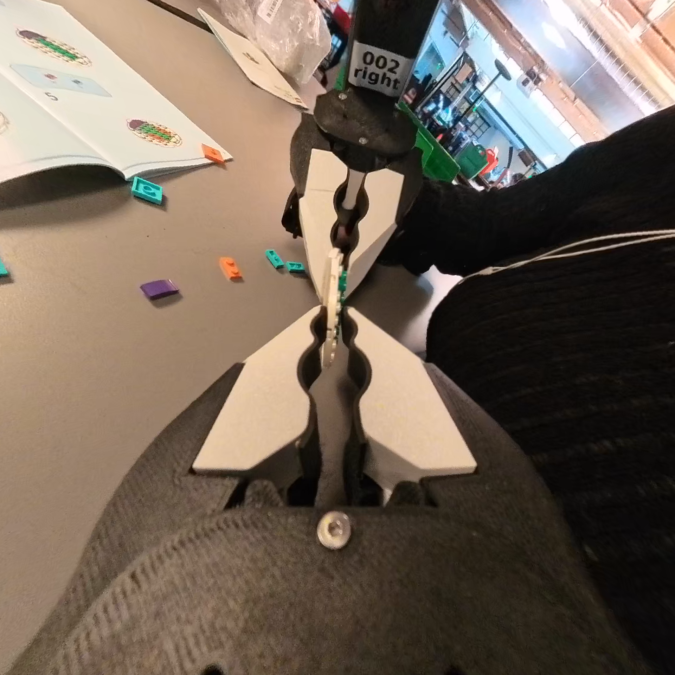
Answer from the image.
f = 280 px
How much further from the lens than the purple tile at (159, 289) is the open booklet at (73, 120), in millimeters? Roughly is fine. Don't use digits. Twenty-five millimetres.
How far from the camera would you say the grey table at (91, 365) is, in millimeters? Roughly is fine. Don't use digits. One hundred twenty millimetres.
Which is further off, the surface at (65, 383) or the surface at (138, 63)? The surface at (138, 63).
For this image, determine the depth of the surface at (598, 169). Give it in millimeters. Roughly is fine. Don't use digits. Two hundred forty-seven millimetres.
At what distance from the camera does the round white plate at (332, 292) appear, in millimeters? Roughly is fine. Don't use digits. One hundred twenty-five millimetres.
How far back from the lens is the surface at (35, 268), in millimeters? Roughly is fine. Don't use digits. One hundred twenty-seven millimetres.
